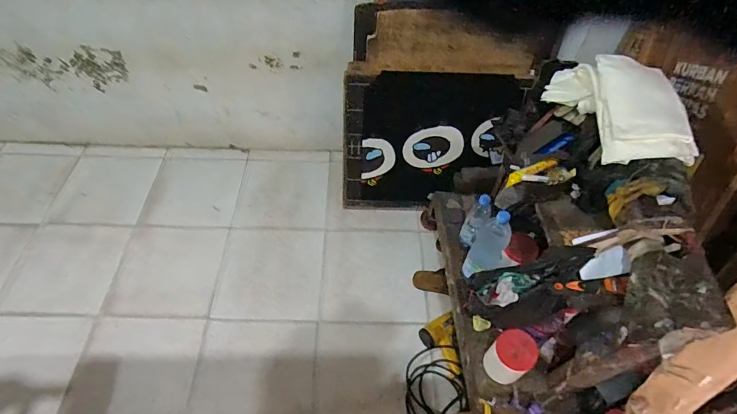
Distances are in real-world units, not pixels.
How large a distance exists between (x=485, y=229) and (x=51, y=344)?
4.955 ft

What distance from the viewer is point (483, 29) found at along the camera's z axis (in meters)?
1.483

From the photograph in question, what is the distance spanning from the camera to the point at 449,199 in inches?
61.09

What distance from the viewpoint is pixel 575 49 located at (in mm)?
1447

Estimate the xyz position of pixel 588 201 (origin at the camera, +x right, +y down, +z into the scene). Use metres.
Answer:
(0.514, -0.012, 0.967)

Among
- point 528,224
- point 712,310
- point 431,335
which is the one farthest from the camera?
point 431,335

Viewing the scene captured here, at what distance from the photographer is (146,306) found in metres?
1.492

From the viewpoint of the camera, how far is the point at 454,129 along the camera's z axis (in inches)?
65.08

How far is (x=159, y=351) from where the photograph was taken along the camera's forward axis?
141.0 cm

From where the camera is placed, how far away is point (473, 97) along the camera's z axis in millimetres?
1615

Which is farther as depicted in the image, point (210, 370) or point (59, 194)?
point (59, 194)

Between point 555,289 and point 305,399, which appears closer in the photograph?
point 555,289

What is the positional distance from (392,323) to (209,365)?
0.660 m

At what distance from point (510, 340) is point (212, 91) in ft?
5.044

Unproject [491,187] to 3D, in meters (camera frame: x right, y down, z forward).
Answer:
(0.461, -0.072, 1.547)

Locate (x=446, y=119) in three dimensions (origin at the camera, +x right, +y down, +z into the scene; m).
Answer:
(0.319, -0.357, 1.665)

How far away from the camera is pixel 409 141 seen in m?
1.676

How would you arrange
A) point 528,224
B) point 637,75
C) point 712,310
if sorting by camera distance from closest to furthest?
1. point 712,310
2. point 637,75
3. point 528,224

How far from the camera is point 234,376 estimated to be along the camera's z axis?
4.577 feet

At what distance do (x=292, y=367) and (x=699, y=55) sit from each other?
155.1 cm

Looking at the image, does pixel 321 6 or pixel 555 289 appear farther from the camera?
pixel 321 6

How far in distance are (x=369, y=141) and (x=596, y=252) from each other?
0.995 metres

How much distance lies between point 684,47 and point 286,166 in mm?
1499
